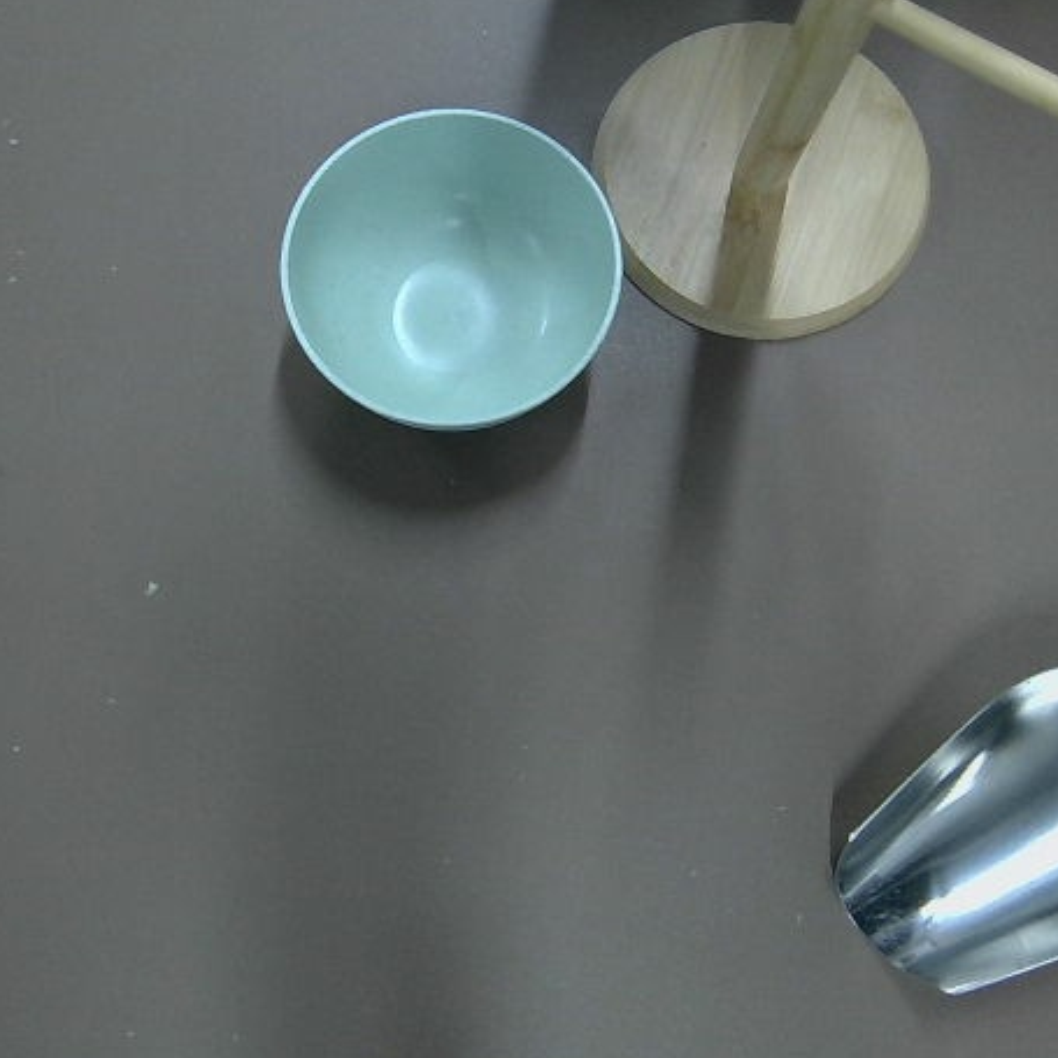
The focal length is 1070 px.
Width-wise, the pale green bowl near x=449, y=249 comes in at 5.2 inches.
